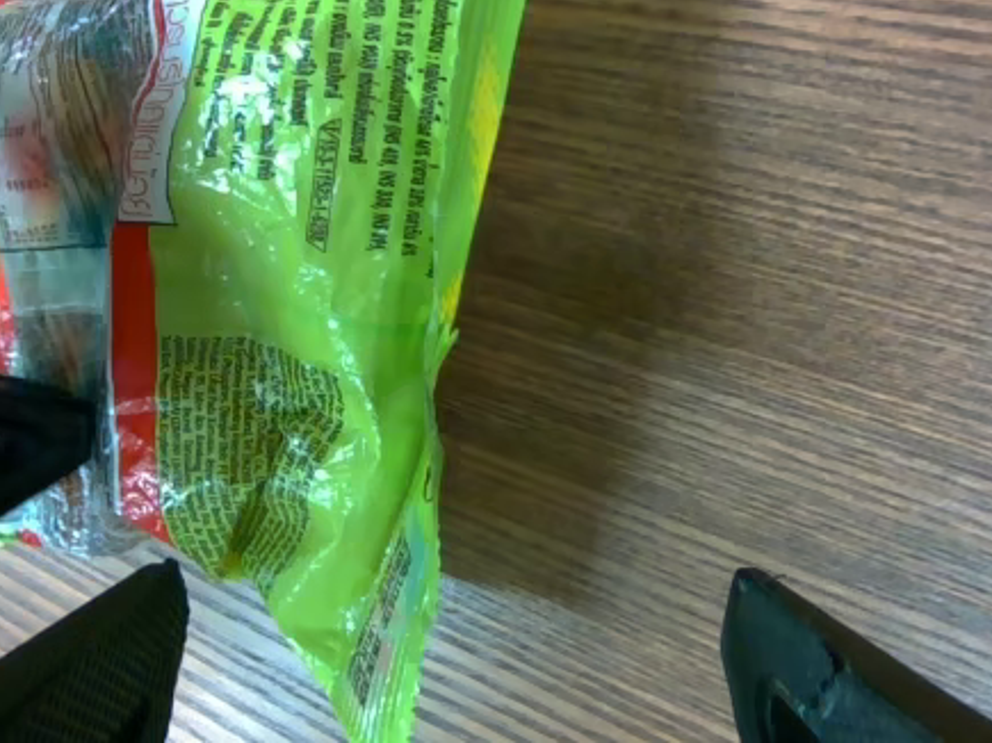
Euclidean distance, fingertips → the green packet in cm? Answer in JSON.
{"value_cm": 7.7}

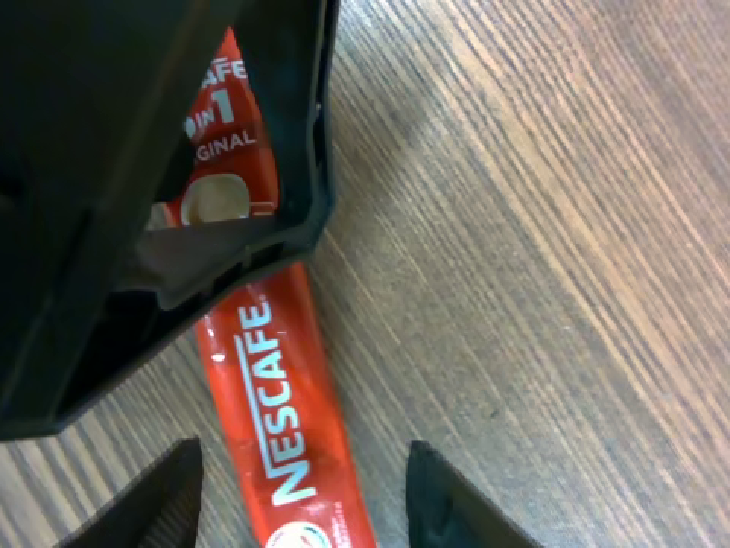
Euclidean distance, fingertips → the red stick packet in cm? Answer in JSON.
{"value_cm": 3.3}

